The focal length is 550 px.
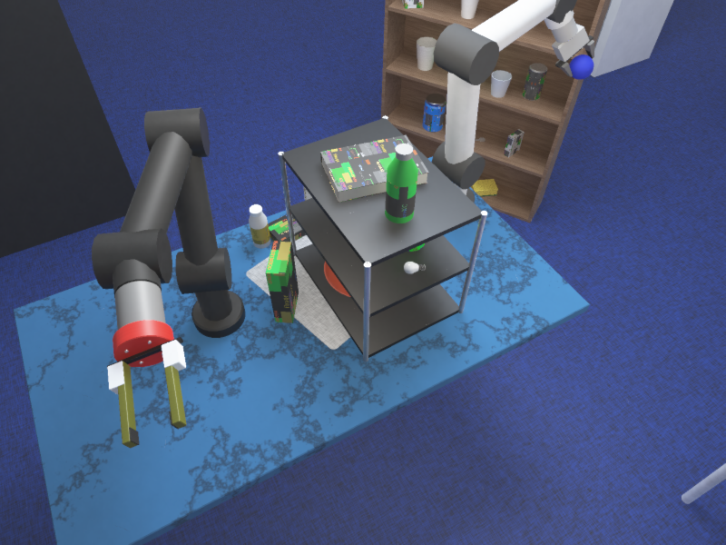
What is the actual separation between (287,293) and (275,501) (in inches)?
31.36

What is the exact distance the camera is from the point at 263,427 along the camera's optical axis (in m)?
1.102

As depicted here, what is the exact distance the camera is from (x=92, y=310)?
1285mm

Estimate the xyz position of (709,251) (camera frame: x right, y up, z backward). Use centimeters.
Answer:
(145.2, 8.9, -230.4)

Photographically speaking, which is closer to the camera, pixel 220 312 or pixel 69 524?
pixel 69 524

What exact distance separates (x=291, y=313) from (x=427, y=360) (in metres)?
0.320

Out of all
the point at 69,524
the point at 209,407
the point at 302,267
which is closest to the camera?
the point at 69,524

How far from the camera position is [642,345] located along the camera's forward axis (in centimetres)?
200.3

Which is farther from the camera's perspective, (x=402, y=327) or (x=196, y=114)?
(x=402, y=327)

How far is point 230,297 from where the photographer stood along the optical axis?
1230mm

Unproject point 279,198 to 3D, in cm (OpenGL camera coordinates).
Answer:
(-37.7, 33.6, -249.6)

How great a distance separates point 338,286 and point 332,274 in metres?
0.038

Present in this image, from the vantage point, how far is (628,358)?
1968 millimetres

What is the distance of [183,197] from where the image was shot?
1.040 m

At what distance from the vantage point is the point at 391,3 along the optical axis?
6.765ft

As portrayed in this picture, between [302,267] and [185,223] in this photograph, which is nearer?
[185,223]

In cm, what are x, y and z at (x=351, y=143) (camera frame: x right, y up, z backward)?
(-2.4, 27.8, -118.0)

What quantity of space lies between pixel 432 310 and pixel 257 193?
1.471 m

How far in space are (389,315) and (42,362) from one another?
2.520 ft

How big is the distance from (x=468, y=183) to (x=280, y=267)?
0.559m

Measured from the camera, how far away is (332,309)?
1283mm

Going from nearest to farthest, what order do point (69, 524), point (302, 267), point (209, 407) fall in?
point (69, 524) → point (209, 407) → point (302, 267)

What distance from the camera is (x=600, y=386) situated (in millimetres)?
1896
